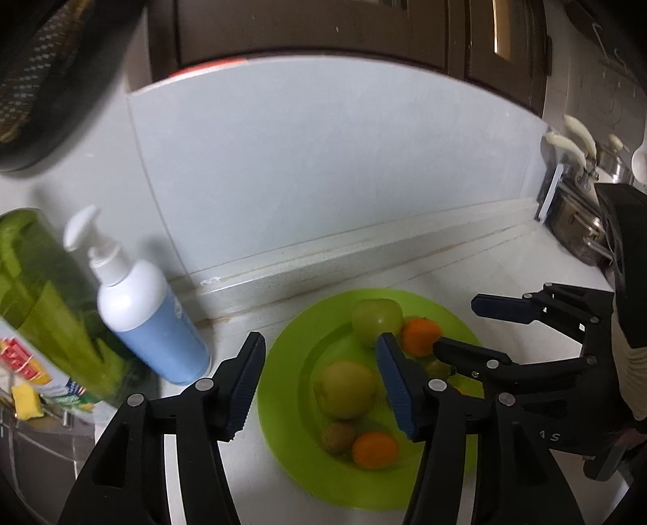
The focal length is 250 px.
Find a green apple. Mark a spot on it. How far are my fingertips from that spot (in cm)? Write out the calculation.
Where the fingertips would meet: at (319, 338), depth ≈ 13.1 cm
Green apple: at (376, 321), depth ≈ 20.9 cm
Ahead = object depth - fingertip depth = 20.9 - 13.1 = 7.8 cm
Right of the fingertips ≈ 4.9 cm
Down from the fingertips ≈ 0.7 cm
Total distance = sqrt(ahead^2 + right^2 + down^2) = sqrt(7.8^2 + 4.9^2 + 0.7^2) = 9.2 cm
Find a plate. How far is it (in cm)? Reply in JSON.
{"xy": [291, 364], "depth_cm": 21.4}
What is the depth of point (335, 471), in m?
0.145
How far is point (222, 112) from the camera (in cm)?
14.8
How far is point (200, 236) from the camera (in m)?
0.212
